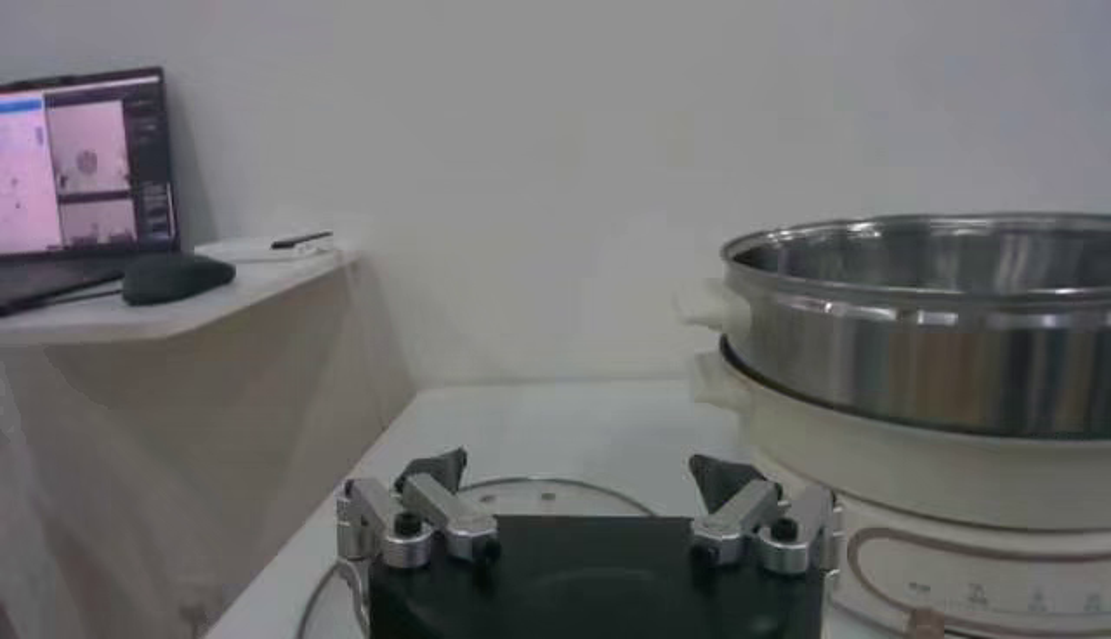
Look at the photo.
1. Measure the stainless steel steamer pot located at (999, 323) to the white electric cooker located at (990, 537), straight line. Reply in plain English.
Roughly 123mm.
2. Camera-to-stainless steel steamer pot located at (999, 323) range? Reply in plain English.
Somewhere near 270mm.
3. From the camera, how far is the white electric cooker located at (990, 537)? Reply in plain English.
Looks like 306mm.
